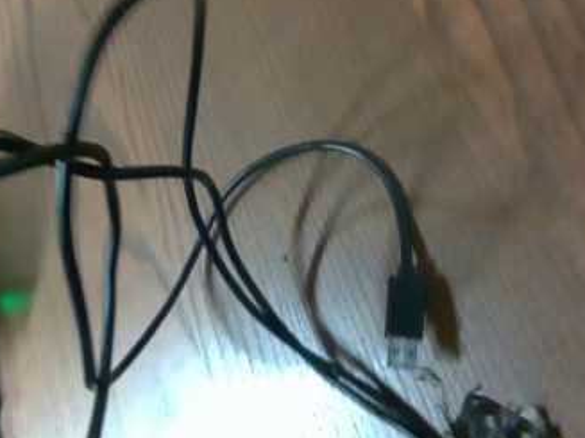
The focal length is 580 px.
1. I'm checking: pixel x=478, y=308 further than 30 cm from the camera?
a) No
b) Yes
a
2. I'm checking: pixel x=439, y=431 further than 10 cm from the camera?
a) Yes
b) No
a
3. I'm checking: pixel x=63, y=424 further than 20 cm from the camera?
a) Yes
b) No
a
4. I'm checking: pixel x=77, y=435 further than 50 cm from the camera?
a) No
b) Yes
a
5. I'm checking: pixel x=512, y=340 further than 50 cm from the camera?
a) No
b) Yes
a
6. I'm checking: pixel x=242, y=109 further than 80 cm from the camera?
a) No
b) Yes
a
